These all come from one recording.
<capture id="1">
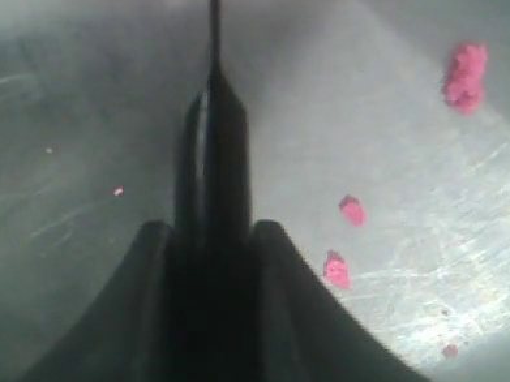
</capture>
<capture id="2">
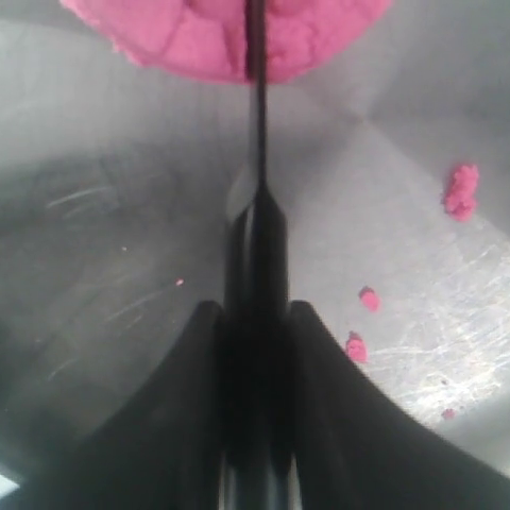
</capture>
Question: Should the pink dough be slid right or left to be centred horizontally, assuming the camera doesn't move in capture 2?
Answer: Left

